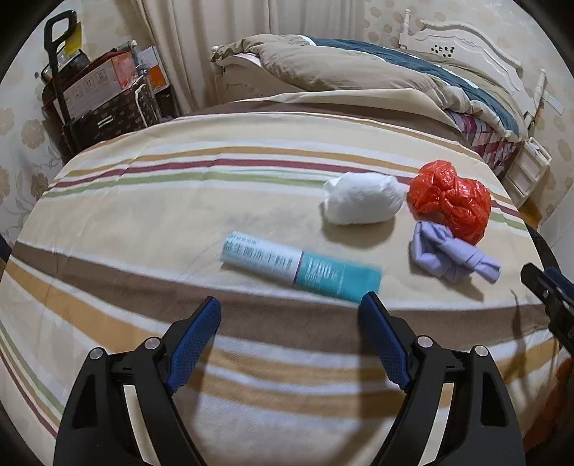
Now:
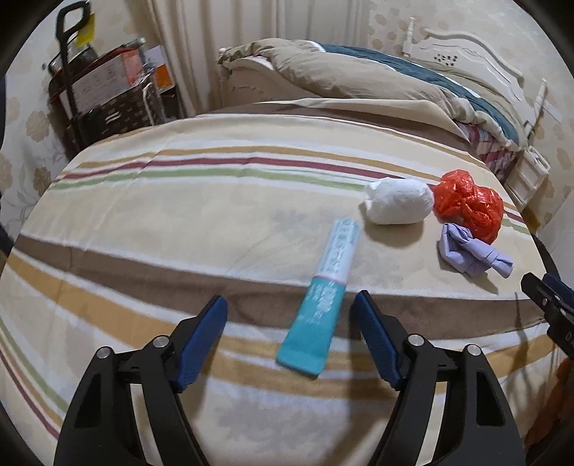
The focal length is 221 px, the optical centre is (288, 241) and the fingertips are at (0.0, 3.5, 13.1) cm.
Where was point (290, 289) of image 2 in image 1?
[233, 296]
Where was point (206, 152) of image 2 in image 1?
[177, 156]
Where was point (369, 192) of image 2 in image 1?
[329, 189]
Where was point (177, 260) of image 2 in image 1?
[139, 265]
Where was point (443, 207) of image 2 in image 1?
[419, 202]
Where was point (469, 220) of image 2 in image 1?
[449, 217]
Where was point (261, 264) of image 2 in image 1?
[209, 268]
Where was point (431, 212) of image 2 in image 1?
[404, 209]
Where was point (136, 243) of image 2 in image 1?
[108, 249]
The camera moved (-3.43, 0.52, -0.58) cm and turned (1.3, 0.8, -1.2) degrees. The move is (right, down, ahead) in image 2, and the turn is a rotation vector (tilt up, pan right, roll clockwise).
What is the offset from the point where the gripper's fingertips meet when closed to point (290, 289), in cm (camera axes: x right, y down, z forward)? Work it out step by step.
Same point in image 1: (233, 296)
Lens distortion: small
With the camera's turn undone = (233, 296) rotated by (-1.3, -0.8, 1.2) degrees = (228, 300)
Shift in x = 228 - 290 = -62 px
Pixels from centre = 228 - 288 = -60 px
Depth = (focal length × move right - pixels from centre × move ahead) / shift = (221 × (-3.43) - (-60) × (-0.58)) / (-62) = (-758.03 - 34.8) / (-62) = -792.83 / (-62) = 12.8 cm
Right of the camera = (x - centre x) × depth / focal length = (290 - 288) × 12.8 / 221 = 0.1 cm
Down from the camera = (y - centre y) × depth / focal length = (289 - 241) × 12.8 / 221 = 2.8 cm
Offset = (right, down, depth) - fingertips = (0.1, 2.8, 12.8) - (0.0, 3.5, 13.1) = (0.1, -0.7, -0.3) cm
Would closing now pinch that exact spot? yes
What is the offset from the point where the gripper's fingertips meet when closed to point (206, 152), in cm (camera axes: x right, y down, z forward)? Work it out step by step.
Same point in image 1: (177, 156)
Lens distortion: too large to triangulate
Depth ≈ 21.4 cm
Right of the camera ≈ -8.9 cm
Down from the camera ≈ -9.7 cm
Offset = (right, down, depth) - fingertips = (-8.9, -9.7, 21.4) - (0.0, 3.5, 13.1) = (-8.9, -13.2, 8.3) cm
Would closing now pinch that exact spot? no
